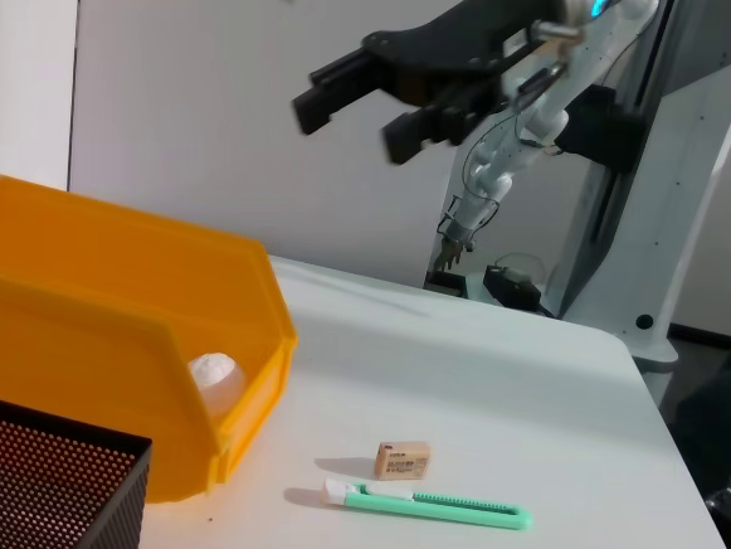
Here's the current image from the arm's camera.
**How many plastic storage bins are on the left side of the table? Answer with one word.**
One

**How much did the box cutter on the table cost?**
I can't tell the box cutter's price from the photo.

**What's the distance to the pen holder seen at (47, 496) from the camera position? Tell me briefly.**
Somewhere near 302 millimeters.

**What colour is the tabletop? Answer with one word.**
White

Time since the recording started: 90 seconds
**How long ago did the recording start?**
The recording started 90 seconds ago.

